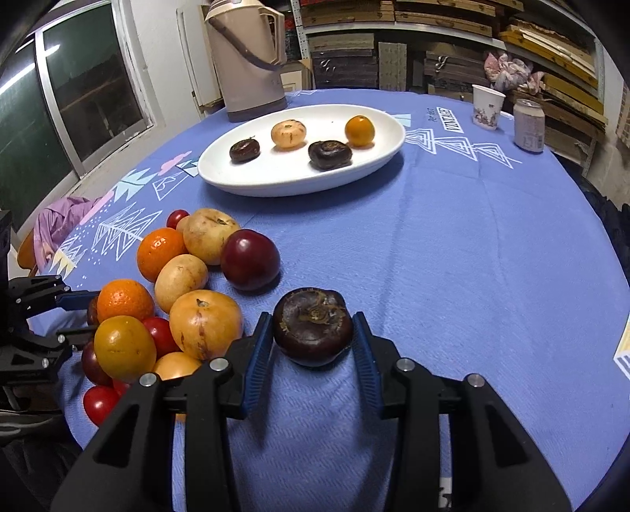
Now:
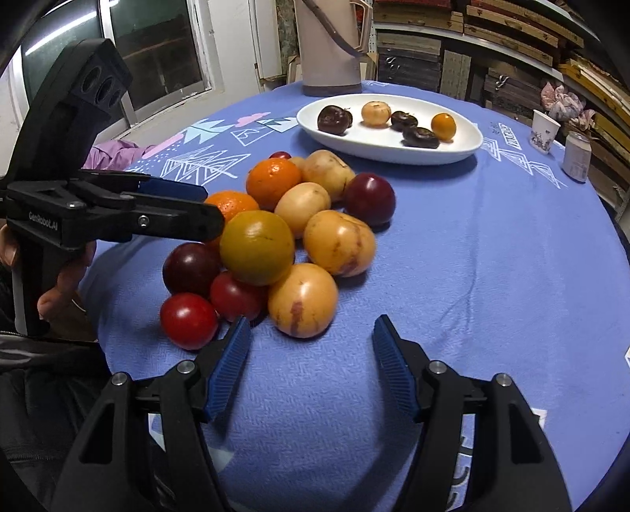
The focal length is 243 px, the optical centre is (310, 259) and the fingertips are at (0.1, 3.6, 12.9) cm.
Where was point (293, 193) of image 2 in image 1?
[162, 275]
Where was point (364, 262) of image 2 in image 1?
[219, 347]
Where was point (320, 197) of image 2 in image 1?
[186, 275]
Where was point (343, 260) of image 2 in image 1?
[195, 351]
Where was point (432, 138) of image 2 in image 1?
[342, 150]
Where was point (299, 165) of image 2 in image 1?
[180, 232]
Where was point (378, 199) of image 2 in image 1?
[253, 261]
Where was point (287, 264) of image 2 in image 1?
[148, 365]
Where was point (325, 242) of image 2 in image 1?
[174, 335]
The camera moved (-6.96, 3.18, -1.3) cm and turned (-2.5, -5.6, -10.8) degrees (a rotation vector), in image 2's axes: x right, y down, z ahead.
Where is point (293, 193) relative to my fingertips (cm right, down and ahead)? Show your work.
Match in image 1: (162, 275)
Lens distortion: too large to triangulate
Depth by eye ~ 15.8 cm
Right of the camera = (x - centre x) * depth / focal length = (293 - 310) * 15.8 / 243 = -1.1 cm
Down from the camera = (y - centre y) * depth / focal length = (193 - 259) * 15.8 / 243 = -4.3 cm
From the fingertips = (right, down, depth) - fingertips = (-1.1, -4.3, 15.8) - (0.1, 3.6, 12.9) = (-1.2, -7.9, 2.9) cm
Between the fingers? no
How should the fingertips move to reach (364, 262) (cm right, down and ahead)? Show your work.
Match in image 1: (219, 347)
Lens distortion: noticeable, but triangulation still works here
With the camera's turn undone = (219, 347) rotated by (2.5, 5.6, 10.8) degrees = (233, 317)
Shift in x = 233 - 364 = -131 px
Pixels from centre = 233 - 310 = -77 px
Depth = (focal length * move right - pixels from centre * move ahead) / shift = (243 * (-6.96) - (-77) * (-1.3)) / (-131) = (-1691.28 - 100.1) / (-131) = -1791.38 / (-131) = 13.7 cm
Right of the camera = (x - centre x) * depth / focal length = (364 - 310) * 13.7 / 243 = 3.0 cm
Down from the camera = (y - centre y) * depth / focal length = (262 - 259) * 13.7 / 243 = 0.2 cm
From the fingertips = (right, down, depth) - fingertips = (3.0, 0.2, 13.7) - (0.1, 3.6, 12.9) = (2.9, -3.4, 0.8) cm
Between the fingers? no
